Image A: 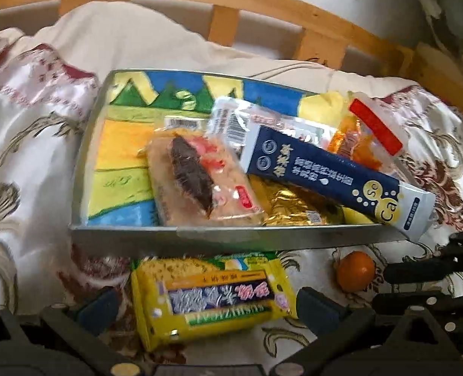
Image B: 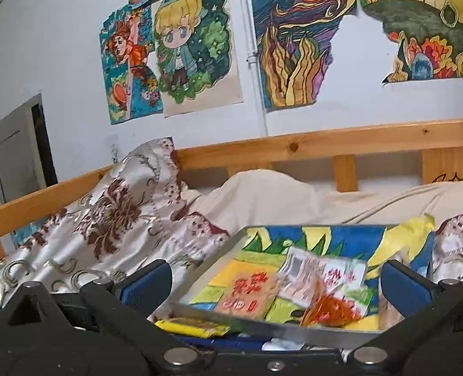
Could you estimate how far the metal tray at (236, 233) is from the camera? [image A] 6.8 in.
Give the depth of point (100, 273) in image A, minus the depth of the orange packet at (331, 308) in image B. -7.6 in.
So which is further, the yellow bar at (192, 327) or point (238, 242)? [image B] Point (238, 242).
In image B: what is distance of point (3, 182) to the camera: 61.0 in.
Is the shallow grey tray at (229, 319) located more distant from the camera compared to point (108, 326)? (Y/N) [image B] Y.
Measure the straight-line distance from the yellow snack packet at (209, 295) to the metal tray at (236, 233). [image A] 1.8 in.
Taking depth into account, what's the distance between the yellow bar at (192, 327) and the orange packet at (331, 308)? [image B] 6.6 in.
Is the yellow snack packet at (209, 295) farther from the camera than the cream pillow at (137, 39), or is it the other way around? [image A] The cream pillow.
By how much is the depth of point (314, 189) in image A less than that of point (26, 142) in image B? 41.7 in.
